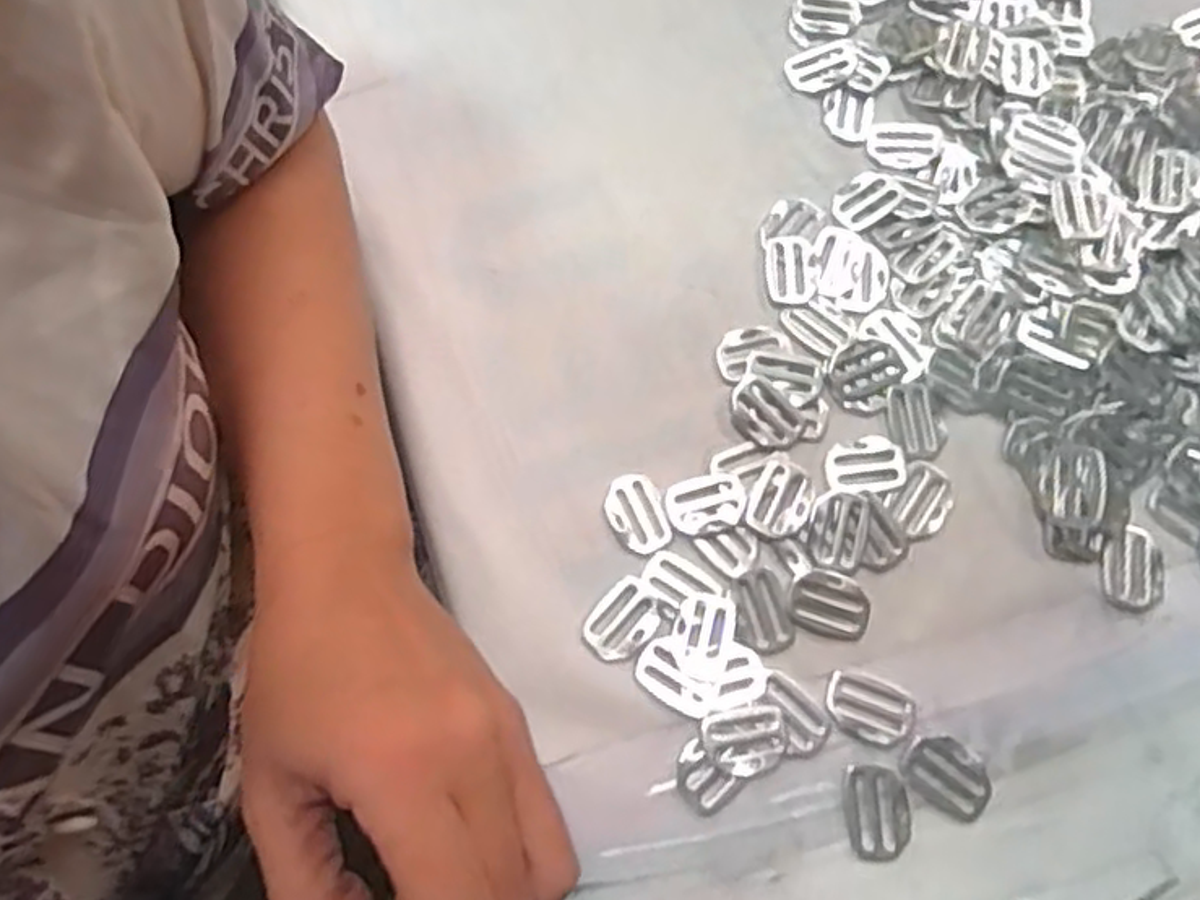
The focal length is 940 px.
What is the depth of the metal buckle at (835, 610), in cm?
39.3
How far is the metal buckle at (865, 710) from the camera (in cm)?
38.1
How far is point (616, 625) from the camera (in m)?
0.395
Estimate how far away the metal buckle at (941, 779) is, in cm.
37.2
